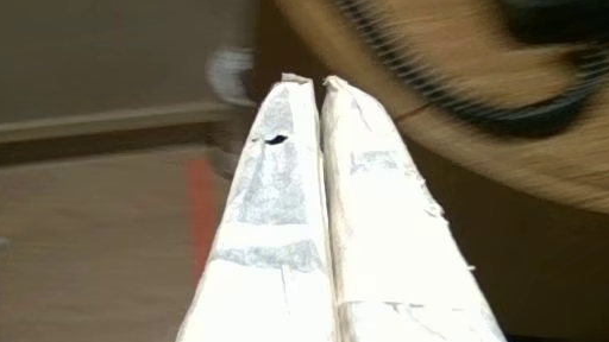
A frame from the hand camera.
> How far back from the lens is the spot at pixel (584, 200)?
0.38 metres
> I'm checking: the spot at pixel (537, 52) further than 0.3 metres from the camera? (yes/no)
yes
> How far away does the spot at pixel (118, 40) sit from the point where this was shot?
0.88 metres
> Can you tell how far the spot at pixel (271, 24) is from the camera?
0.47 metres
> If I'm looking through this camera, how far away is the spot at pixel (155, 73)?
0.94 metres
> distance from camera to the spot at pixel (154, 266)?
0.96 metres
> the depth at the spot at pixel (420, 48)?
0.42 metres
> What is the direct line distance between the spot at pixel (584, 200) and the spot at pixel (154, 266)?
0.67 metres
